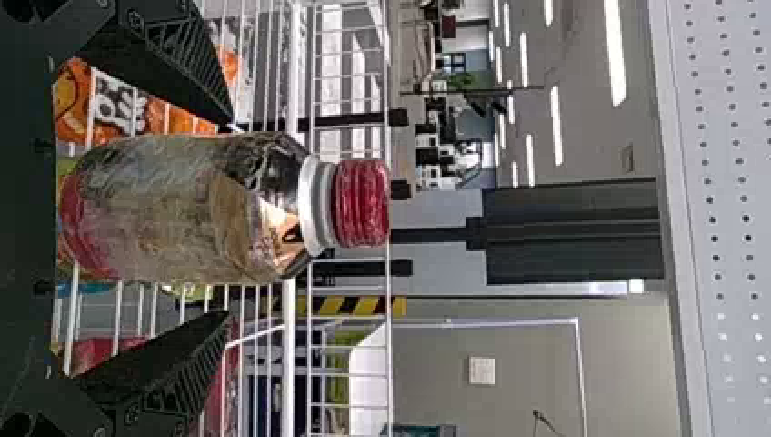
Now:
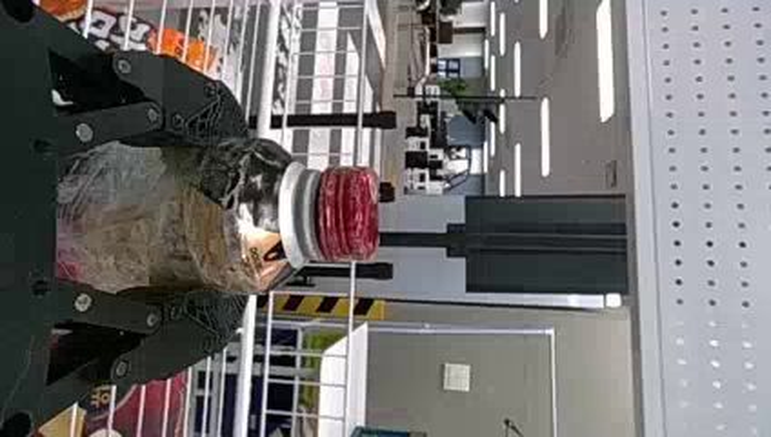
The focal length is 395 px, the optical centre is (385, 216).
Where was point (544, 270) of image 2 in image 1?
[565, 258]
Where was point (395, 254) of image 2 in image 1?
[414, 250]
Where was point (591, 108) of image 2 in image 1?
[603, 93]
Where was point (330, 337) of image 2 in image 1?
[352, 337]
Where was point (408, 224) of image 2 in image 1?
[424, 221]
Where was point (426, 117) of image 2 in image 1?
[434, 113]
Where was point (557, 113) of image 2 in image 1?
[567, 101]
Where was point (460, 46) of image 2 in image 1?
[465, 40]
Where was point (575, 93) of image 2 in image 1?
[585, 79]
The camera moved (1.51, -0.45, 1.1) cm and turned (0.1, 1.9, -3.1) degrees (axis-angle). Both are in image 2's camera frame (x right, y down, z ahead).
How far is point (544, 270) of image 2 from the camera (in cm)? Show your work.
Same point in image 1: (565, 258)
Lens distortion: small
Without the rotation = (565, 258) rotated by (-0.1, -1.9, 3.1) degrees = (547, 267)
Shift in x = 547 − 544 = 3 px, too small to triangulate
Depth by eye ≈ 128.0 cm
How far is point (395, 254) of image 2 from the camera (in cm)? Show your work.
Same point in image 1: (414, 250)
Lens distortion: small
Without the rotation = (414, 250) rotated by (-0.1, -1.9, 3.1) degrees = (399, 252)
Shift in x = 399 − 395 = 4 px, too small to triangulate
Depth by eye ≈ 204.6 cm
